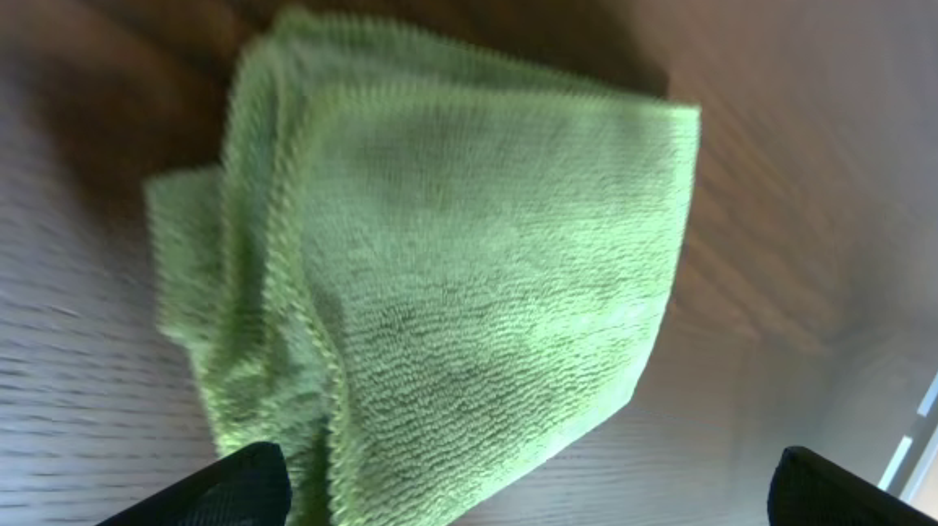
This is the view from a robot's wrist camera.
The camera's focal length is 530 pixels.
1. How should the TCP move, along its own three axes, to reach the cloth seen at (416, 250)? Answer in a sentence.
Move 0.022 meters left, 0.029 meters up and 0.033 meters forward.
